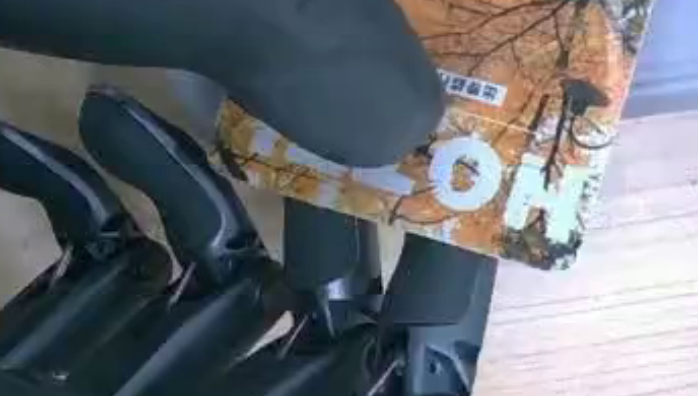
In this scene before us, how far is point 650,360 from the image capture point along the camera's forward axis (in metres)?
0.183

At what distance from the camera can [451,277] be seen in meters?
0.133

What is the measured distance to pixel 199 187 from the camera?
0.494 ft

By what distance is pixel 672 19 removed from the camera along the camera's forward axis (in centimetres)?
14.5
